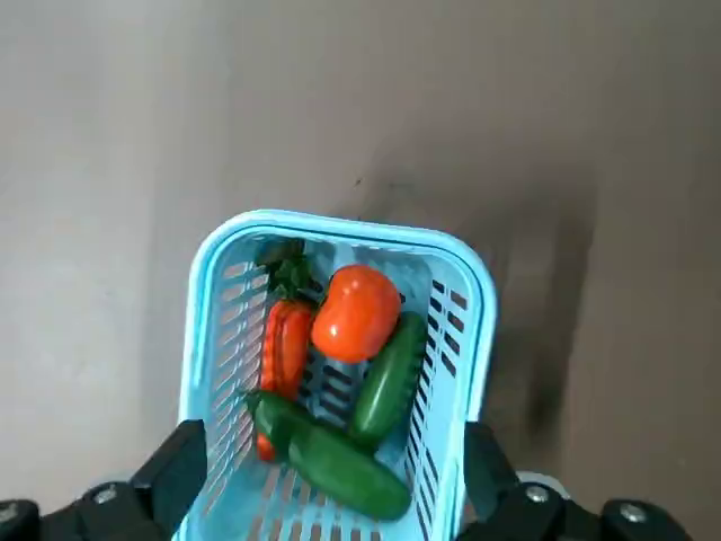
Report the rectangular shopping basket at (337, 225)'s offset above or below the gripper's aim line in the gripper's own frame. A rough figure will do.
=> 7 centimeters up.
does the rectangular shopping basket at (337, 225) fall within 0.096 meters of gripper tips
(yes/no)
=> No.
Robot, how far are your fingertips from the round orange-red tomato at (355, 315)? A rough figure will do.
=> About 20 centimeters.
